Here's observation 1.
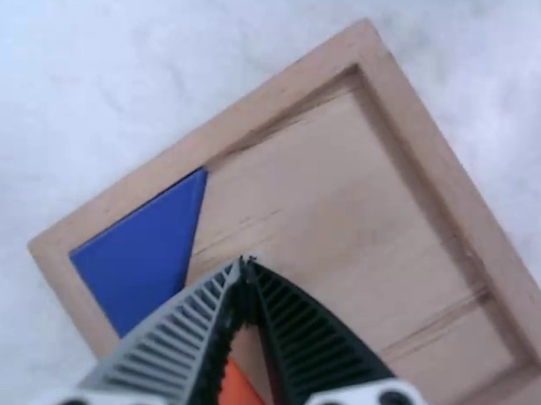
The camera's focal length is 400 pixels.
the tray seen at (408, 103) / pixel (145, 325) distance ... 9 cm
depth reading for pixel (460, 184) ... 11 cm
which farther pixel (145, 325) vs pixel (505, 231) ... pixel (505, 231)
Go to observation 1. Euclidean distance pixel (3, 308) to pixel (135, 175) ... 6 cm
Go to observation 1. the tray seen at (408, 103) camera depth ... 11 cm
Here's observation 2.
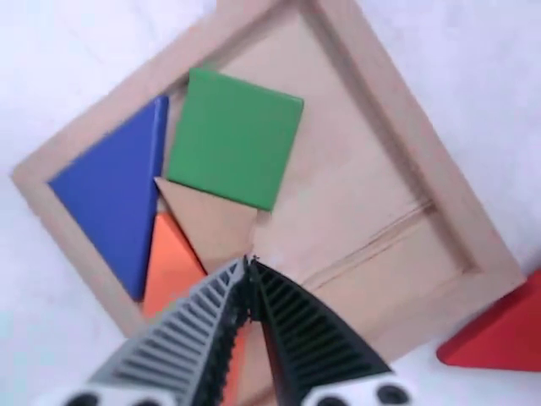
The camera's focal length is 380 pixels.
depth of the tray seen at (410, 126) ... 12 cm
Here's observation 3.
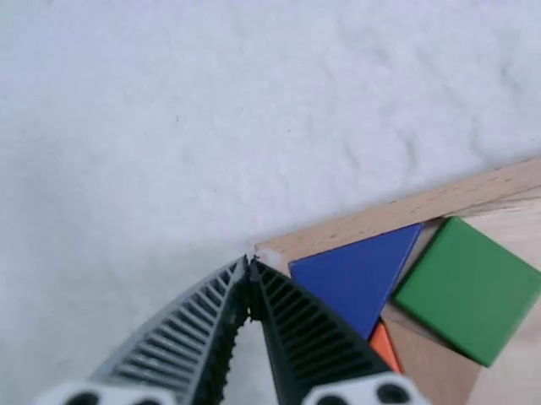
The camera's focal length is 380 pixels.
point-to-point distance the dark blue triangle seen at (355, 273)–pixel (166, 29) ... 13 cm
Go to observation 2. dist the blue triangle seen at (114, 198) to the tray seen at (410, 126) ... 10 cm
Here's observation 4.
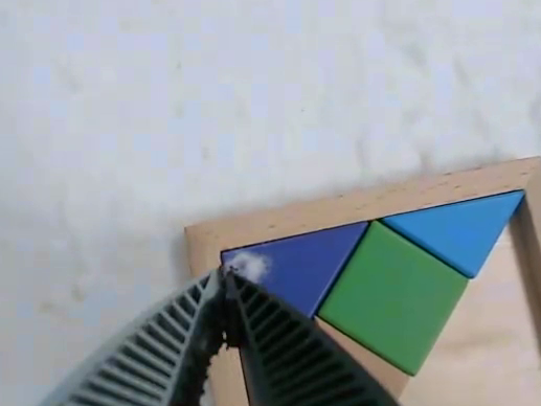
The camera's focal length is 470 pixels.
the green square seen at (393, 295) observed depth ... 15 cm
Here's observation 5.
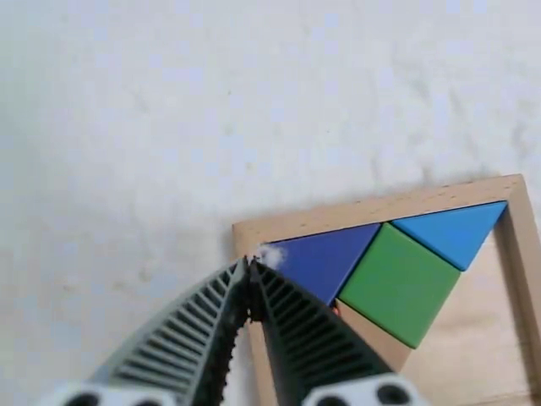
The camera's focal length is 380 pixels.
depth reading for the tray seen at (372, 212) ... 15 cm
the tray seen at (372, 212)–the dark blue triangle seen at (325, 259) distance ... 3 cm
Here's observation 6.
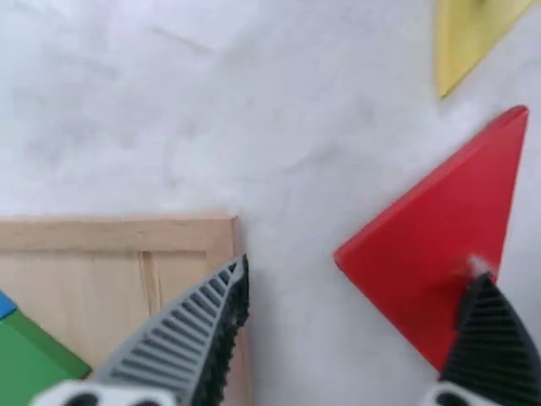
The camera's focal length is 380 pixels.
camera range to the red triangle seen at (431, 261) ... 12 cm
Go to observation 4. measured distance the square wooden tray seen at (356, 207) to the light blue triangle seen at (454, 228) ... 3 cm
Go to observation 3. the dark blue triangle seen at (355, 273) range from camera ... 13 cm
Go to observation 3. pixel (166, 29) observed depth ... 16 cm
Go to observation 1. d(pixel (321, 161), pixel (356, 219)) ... 2 cm
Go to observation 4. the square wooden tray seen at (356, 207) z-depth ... 16 cm
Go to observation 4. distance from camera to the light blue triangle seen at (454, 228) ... 16 cm
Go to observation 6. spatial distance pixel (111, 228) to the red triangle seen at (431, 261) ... 10 cm
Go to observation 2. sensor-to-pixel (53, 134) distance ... 13 cm
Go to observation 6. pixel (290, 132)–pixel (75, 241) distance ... 8 cm
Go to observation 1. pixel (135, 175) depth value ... 12 cm
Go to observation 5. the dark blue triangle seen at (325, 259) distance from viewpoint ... 15 cm
